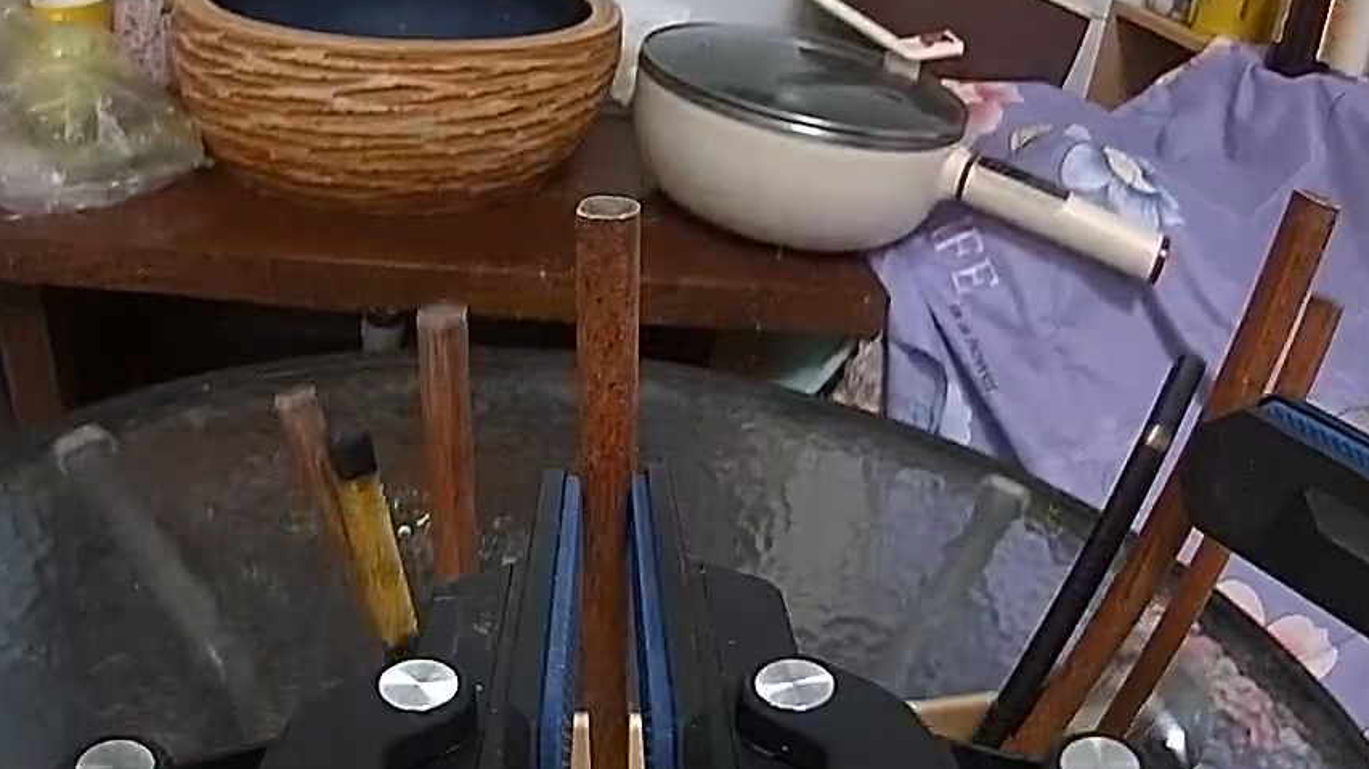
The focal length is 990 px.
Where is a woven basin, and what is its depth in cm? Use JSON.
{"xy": [333, 77], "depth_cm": 65.9}
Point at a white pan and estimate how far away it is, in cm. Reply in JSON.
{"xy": [795, 142], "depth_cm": 71.3}
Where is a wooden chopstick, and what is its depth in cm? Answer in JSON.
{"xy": [1304, 228], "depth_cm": 10.6}
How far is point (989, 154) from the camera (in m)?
0.79
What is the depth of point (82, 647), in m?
0.35
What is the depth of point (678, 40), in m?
0.84
